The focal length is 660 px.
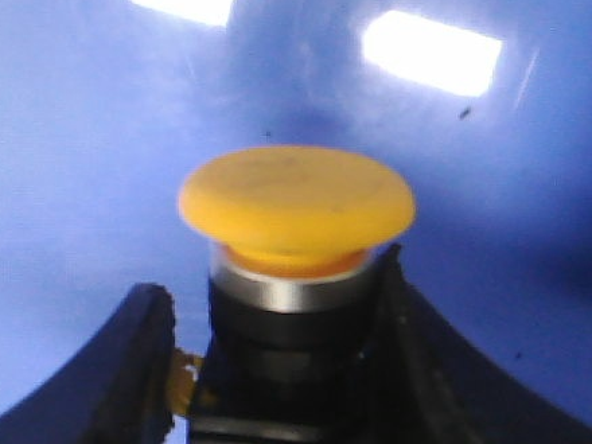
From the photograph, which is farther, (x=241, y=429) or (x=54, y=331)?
(x=54, y=331)

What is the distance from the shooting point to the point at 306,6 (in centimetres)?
14.2

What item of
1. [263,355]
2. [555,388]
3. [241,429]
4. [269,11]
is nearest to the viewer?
[241,429]

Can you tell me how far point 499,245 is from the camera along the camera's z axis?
0.518 feet

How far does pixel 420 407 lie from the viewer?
0.08m

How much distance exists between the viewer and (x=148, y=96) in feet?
0.50

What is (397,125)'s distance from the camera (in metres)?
0.15

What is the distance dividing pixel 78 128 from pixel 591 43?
0.381 ft

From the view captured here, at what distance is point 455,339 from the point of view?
92mm

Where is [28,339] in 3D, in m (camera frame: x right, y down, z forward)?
(-0.071, 0.031, 0.178)

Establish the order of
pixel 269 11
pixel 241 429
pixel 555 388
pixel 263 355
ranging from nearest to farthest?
pixel 241 429 < pixel 263 355 < pixel 269 11 < pixel 555 388

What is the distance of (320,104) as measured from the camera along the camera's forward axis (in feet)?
0.49

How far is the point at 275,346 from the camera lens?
97mm

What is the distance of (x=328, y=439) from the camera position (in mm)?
68

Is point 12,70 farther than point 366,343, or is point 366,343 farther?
point 12,70

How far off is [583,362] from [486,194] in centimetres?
4.9

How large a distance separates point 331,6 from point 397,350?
3.14 inches

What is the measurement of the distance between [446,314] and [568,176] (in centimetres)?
4.3

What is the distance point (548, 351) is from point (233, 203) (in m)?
0.10

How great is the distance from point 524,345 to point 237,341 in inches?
3.89

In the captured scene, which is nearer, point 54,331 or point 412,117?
point 412,117

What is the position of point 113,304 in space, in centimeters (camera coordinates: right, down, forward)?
(-4.7, 2.1, 17.2)

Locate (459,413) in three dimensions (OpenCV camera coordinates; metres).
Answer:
(0.017, 0.020, 0.072)
